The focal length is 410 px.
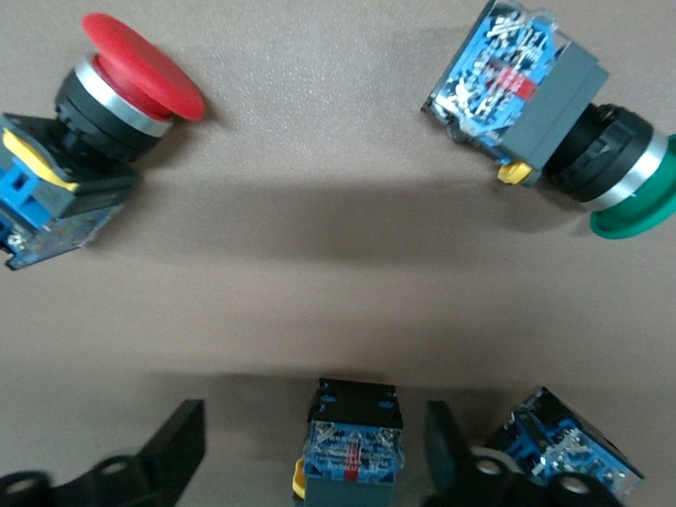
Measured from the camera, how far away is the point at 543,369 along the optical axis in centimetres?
16.7

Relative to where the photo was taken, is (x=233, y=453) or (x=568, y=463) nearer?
(x=568, y=463)

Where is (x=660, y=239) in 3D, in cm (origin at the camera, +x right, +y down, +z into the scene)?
(12.0, -0.7, 15.2)

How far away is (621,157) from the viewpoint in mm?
116

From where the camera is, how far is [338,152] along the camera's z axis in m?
0.148

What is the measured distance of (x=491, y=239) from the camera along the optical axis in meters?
0.154

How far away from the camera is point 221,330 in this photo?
167mm

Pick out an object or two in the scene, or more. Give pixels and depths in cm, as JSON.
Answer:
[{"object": "green-capped switch", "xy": [576, 127], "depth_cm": 11.9}]

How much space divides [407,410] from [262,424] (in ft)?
0.208

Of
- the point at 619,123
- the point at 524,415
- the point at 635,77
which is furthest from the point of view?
the point at 524,415

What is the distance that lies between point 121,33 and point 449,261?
0.428 feet

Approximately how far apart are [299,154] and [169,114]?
0.146 ft

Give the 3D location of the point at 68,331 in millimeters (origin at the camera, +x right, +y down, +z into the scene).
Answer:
(-114, 30, 169)

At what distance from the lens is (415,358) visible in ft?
0.553

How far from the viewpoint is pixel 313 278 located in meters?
0.161

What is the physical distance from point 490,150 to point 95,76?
0.386ft

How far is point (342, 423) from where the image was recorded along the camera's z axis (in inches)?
5.87

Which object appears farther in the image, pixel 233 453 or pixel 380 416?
pixel 233 453
